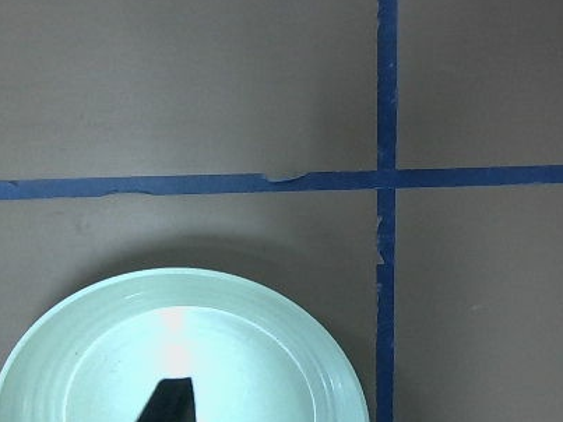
alignment offset from the gripper's centerline to the plate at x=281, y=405	0.05 m to the left and 0.10 m down
TCP approach offset of the plate	0.18 m
